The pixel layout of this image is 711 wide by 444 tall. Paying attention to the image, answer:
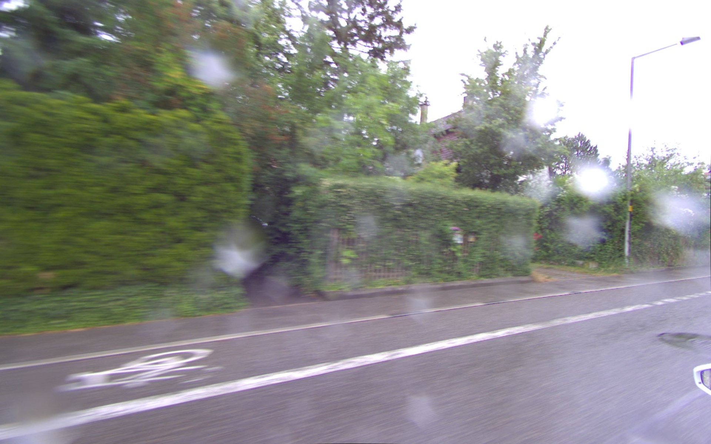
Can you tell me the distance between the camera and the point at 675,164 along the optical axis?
2004cm

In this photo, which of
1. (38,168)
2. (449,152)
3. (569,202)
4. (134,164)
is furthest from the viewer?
(449,152)

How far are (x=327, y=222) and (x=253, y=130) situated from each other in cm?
272

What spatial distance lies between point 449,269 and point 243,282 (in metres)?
5.03

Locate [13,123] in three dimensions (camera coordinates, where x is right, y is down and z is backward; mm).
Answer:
(-4595, -1299, -4859)

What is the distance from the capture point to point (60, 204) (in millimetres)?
5100

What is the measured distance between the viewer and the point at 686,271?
1382 centimetres

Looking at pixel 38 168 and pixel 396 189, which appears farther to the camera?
pixel 396 189

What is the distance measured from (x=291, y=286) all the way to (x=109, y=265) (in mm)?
3788

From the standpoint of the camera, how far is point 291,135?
9.52m

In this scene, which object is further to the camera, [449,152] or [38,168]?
[449,152]

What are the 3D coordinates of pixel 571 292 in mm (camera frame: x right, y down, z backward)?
(5071, 1559, -8684)

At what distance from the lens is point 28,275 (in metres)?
4.85

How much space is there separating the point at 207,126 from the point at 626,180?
1521 centimetres

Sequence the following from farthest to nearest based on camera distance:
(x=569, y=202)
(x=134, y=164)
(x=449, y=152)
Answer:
(x=449, y=152)
(x=569, y=202)
(x=134, y=164)

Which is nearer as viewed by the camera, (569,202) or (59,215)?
(59,215)

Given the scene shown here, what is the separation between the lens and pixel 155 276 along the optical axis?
225 inches

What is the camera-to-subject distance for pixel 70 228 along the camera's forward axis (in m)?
5.11

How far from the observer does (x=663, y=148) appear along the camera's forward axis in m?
21.4

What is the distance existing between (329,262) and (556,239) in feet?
38.9

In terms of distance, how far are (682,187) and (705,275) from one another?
20.2ft

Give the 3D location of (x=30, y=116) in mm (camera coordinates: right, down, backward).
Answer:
(-4410, -1405, -4913)

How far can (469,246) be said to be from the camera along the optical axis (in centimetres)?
932
